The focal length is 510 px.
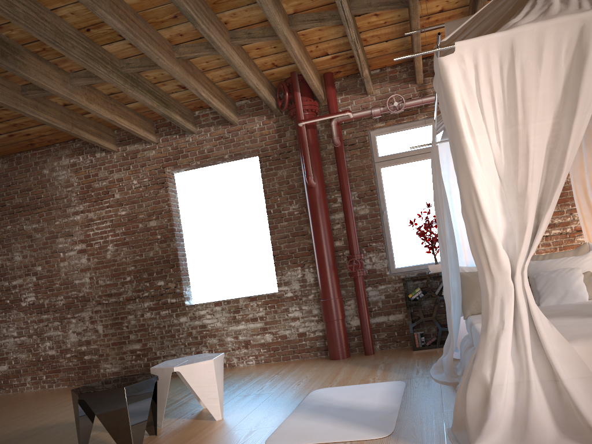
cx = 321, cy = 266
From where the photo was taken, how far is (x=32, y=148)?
7122mm

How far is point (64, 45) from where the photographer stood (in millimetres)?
4281

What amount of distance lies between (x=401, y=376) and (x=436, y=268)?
1.62 m

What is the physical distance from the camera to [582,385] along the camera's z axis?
2.50 meters

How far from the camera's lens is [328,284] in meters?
6.01

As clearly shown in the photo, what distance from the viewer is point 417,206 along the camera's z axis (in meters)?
6.18

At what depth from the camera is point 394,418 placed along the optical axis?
3.39m

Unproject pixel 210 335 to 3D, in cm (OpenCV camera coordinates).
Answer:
(-144, 91, 666)

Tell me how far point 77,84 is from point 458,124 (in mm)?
4353

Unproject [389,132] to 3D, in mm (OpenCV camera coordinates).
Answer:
(828, -1633, 6216)

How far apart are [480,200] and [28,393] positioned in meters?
6.98

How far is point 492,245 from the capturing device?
2.55 m

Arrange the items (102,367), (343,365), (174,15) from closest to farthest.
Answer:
1. (174,15)
2. (343,365)
3. (102,367)

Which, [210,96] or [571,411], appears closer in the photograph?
[571,411]

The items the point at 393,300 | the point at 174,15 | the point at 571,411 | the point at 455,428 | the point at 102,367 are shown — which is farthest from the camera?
the point at 102,367

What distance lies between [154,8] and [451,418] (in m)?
4.05

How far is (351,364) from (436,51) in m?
3.70

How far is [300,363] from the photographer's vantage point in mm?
6161

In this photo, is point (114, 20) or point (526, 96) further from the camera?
point (114, 20)

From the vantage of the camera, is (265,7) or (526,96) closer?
(526,96)

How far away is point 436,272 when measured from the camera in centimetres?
582

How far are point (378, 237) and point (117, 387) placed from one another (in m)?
3.63

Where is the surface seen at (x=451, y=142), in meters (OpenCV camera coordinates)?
(0.76, -0.73, 3.00)
